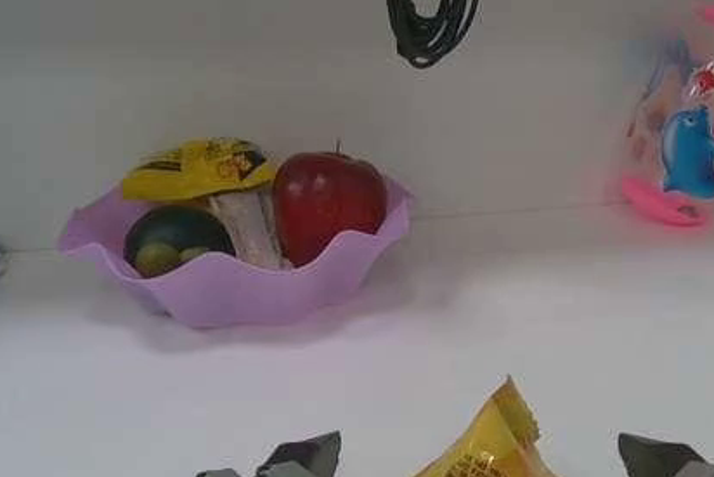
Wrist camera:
In the real world, how long is the yellow snack packet seen at (x=203, y=167)?
(A) 25.0 cm
(B) 8.6 cm
(C) 17.5 cm
(D) 12.3 cm
Answer:
B
